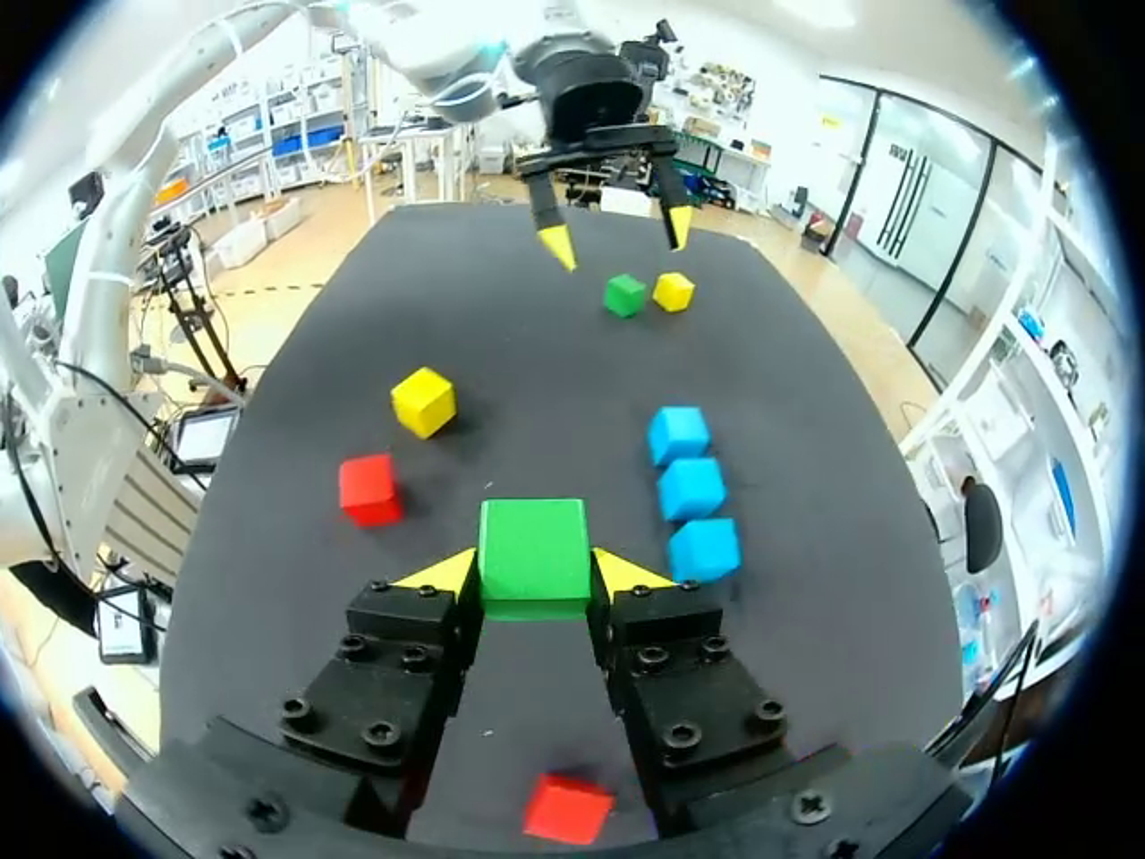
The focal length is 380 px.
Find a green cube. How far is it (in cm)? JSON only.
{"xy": [534, 562], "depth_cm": 9.0}
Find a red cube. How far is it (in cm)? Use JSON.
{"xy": [367, 487], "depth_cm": 19.3}
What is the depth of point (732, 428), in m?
0.28
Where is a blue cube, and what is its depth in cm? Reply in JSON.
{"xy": [677, 433], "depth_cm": 23.9}
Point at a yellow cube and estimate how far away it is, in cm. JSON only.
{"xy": [423, 398], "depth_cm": 23.9}
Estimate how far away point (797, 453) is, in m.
0.27
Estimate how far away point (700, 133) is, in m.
3.02
